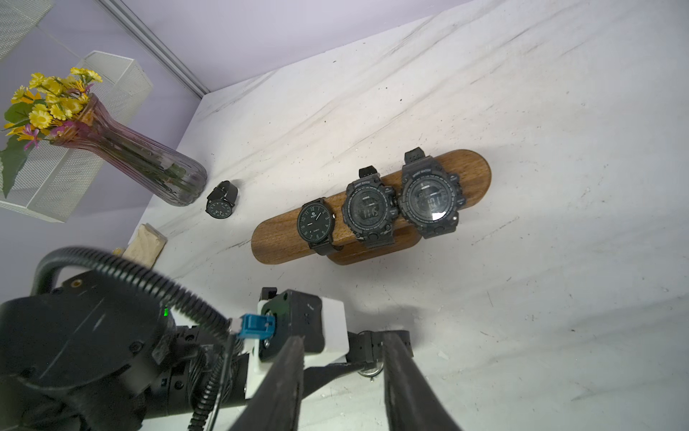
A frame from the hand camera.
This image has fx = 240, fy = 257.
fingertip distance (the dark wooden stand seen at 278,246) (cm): 18.7
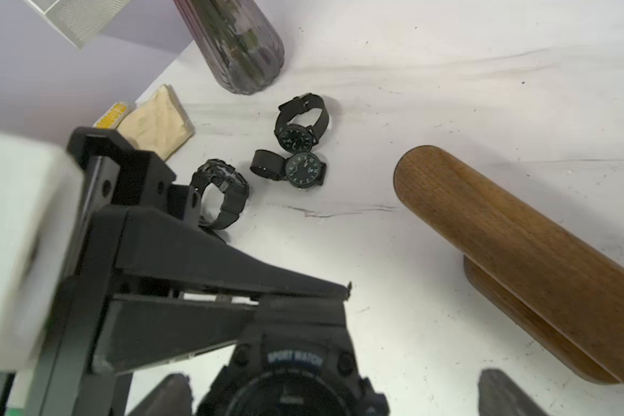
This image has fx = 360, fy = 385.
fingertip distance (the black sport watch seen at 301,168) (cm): 31.5
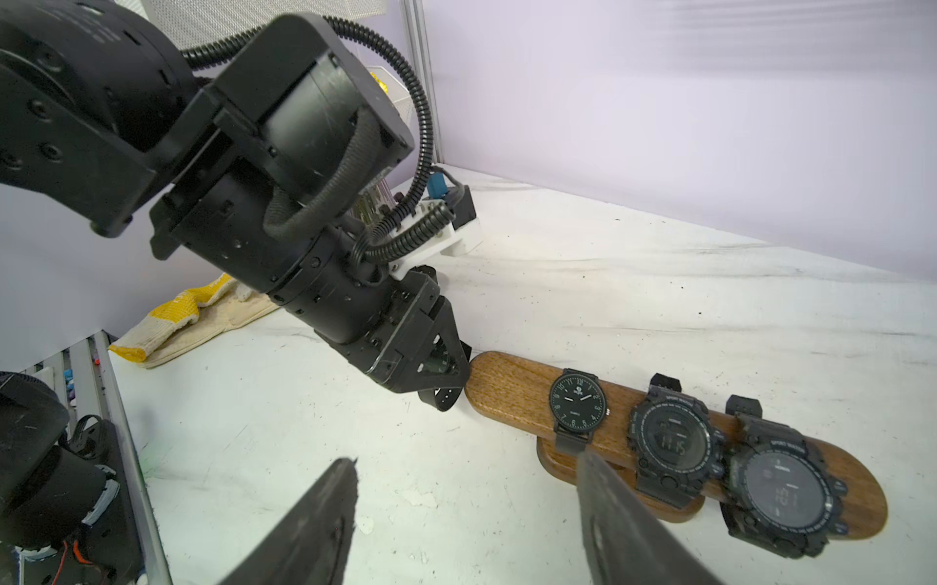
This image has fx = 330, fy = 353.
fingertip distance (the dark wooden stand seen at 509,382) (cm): 17.1
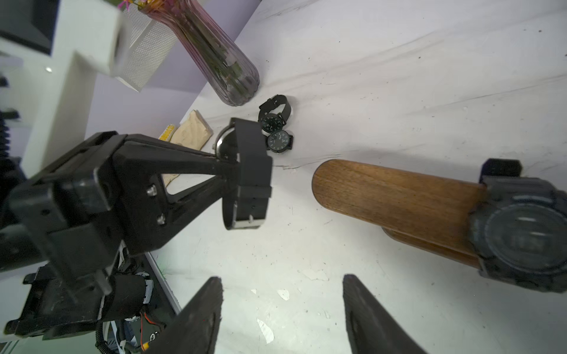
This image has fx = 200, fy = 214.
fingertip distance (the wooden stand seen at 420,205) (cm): 13.1
